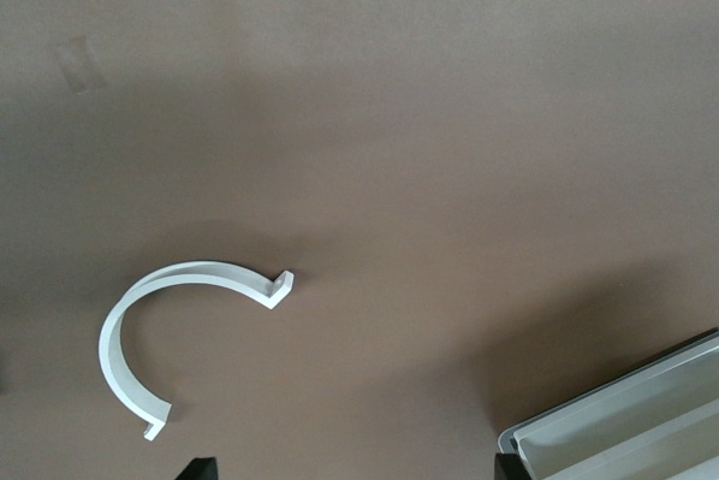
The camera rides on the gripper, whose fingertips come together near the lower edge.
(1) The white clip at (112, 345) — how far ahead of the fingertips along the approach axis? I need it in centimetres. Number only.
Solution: 20.5
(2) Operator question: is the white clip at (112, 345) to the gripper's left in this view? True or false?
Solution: True.
